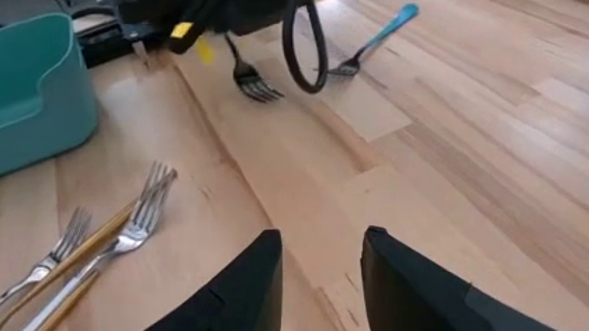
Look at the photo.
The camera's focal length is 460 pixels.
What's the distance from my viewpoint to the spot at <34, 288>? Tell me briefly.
28.6 cm, roughly.
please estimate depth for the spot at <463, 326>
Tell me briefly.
I'd say 6.3 cm.
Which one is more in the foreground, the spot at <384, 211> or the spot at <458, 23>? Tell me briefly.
The spot at <384, 211> is closest.
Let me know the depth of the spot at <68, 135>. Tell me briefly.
About 39.2 cm.
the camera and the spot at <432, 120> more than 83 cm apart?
no
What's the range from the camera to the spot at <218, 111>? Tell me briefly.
Depth: 41.0 cm.
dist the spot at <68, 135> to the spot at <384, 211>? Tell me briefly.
About 27.9 cm.
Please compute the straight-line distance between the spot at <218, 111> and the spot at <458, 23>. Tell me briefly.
Somewhere around 25.4 cm.
